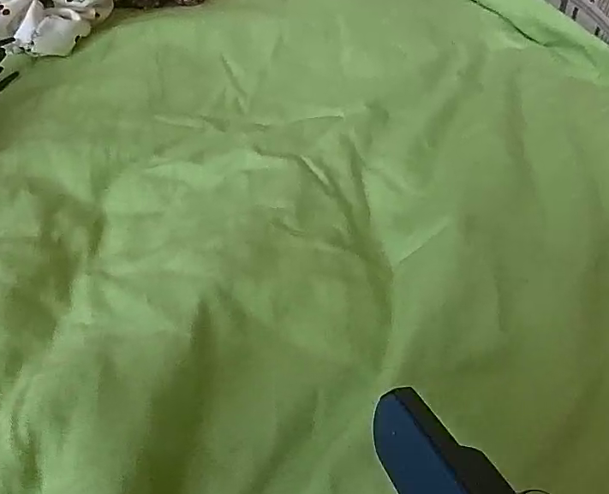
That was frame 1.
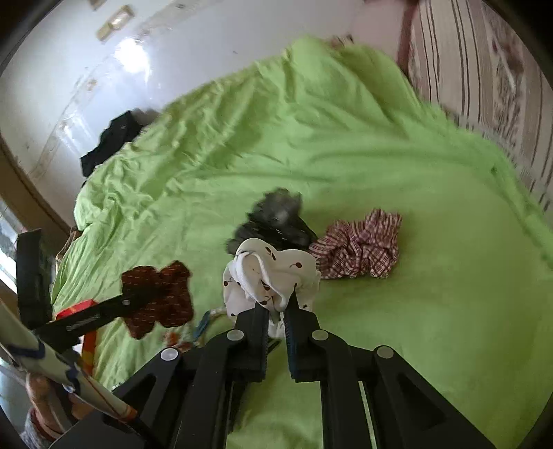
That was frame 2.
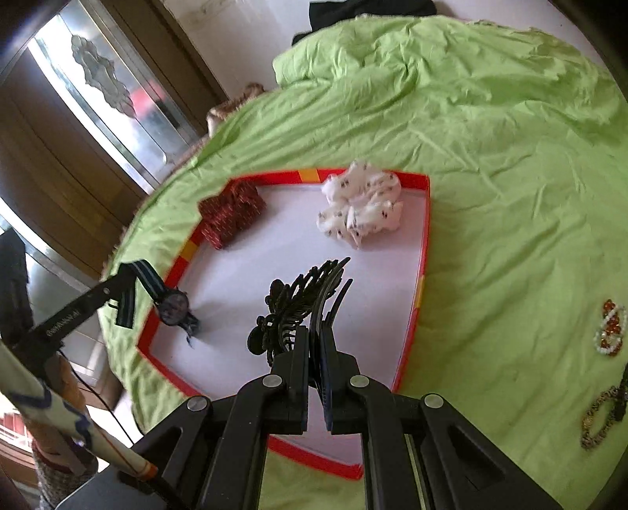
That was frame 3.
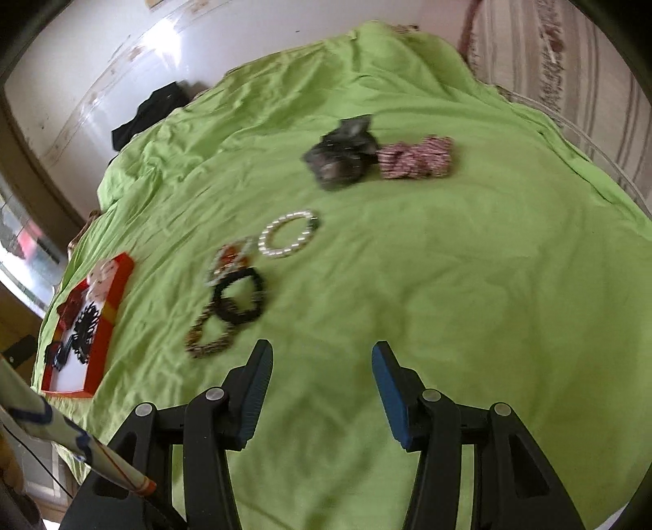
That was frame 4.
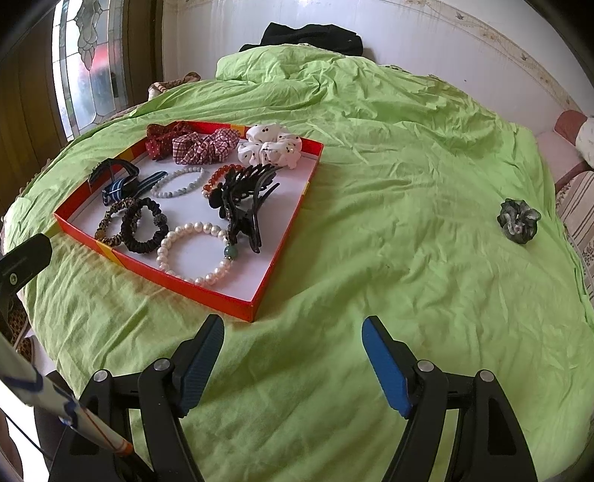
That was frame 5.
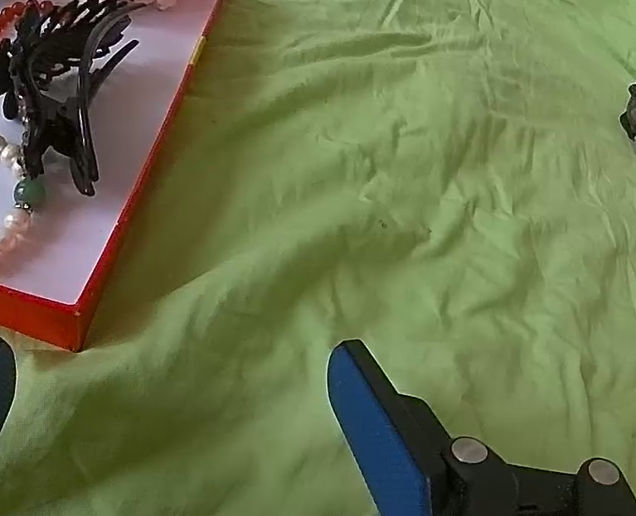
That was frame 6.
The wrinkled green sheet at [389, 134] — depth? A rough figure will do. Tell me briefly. Maybe 255mm.
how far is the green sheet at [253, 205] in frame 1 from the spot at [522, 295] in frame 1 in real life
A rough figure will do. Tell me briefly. Approximately 104mm.
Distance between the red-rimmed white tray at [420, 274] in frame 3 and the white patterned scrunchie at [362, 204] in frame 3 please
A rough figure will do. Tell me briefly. Roughly 77mm in a straight line.
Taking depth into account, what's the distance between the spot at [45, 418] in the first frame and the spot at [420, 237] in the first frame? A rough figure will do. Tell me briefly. Just about 141mm.
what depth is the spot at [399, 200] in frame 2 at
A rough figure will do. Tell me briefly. The camera is 209mm from the spot at [399, 200] in frame 2.
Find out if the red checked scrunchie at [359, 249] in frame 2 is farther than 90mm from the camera Yes.
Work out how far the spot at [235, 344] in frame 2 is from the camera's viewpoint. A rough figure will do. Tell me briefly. 72mm, roughly.
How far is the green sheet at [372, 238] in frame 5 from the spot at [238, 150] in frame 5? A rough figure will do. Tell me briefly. It comes to 186mm.
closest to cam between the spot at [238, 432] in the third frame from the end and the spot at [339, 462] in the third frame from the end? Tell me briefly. The nearer one is the spot at [238, 432] in the third frame from the end.
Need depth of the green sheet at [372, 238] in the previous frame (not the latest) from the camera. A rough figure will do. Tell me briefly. That's 229mm.
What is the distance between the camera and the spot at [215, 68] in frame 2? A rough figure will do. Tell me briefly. Estimated at 514mm.
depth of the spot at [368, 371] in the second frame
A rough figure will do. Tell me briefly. Looks like 60mm.
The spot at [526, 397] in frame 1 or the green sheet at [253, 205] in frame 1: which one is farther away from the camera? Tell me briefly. The green sheet at [253, 205] in frame 1 is more distant.
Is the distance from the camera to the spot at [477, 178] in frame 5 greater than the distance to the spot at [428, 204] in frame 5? Yes.
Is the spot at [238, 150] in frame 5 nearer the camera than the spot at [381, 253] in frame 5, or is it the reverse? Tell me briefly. Pretty sure it's the spot at [381, 253] in frame 5.
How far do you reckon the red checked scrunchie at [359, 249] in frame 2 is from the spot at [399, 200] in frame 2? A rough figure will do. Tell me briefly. Best guess: 90mm.
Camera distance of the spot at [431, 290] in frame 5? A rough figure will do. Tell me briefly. I'd say 192mm.
